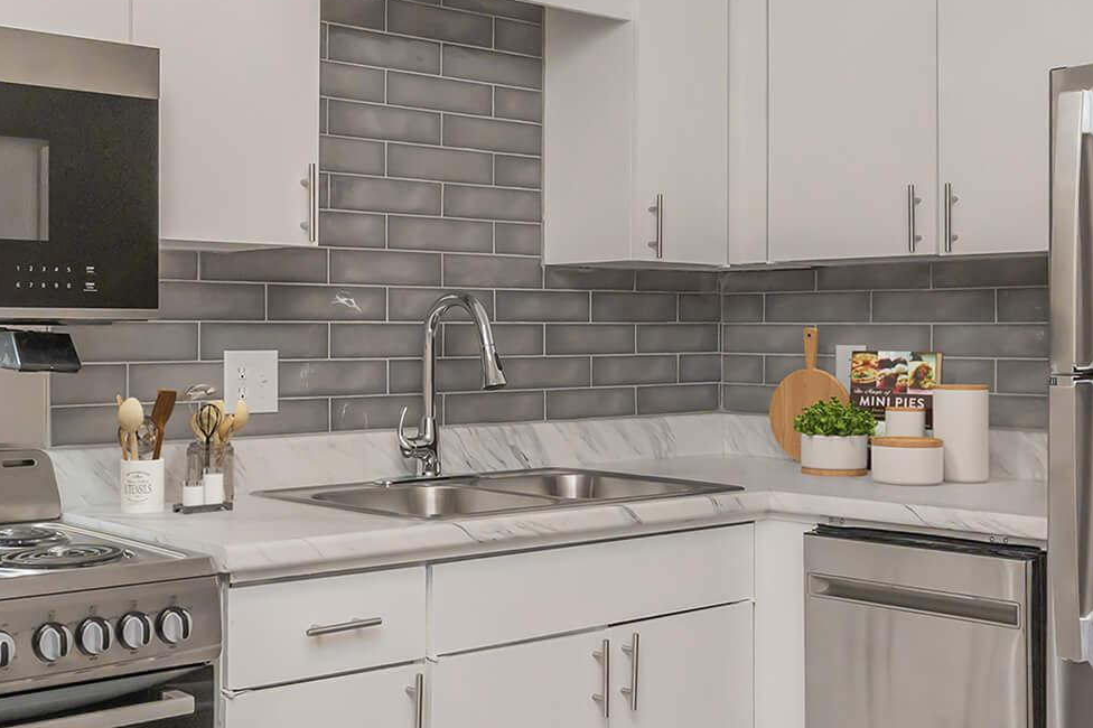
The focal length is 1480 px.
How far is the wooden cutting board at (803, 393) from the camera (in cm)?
354.5
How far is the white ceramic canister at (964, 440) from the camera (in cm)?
299.6
